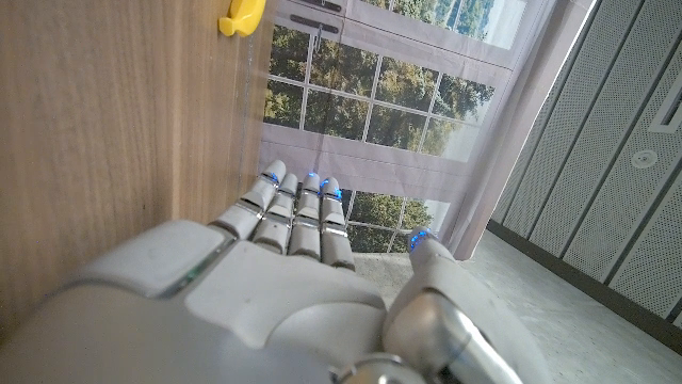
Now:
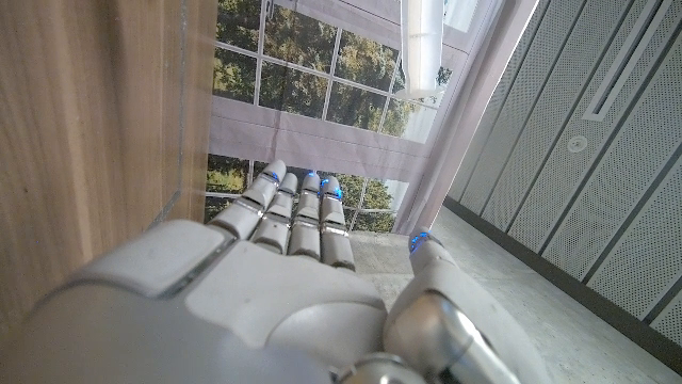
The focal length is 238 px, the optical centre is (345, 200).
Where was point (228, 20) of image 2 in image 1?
[280, 55]
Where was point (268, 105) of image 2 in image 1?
[312, 129]
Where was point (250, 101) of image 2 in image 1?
[296, 127]
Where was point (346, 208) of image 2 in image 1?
[384, 228]
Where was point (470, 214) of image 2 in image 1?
[516, 238]
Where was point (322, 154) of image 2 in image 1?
[361, 174]
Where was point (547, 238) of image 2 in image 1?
[614, 265]
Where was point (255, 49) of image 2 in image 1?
[302, 79]
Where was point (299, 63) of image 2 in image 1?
[342, 89]
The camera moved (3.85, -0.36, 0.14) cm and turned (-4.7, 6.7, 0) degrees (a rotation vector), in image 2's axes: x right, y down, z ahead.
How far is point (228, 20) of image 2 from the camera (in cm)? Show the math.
In image 1: (280, 55)
Lens distortion: small, but non-square pixels can throw off triangulation
Estimated depth ≈ 57.3 cm
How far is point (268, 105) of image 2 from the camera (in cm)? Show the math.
In image 1: (312, 129)
Lens distortion: small, but non-square pixels can throw off triangulation
Estimated depth ≈ 67.2 cm
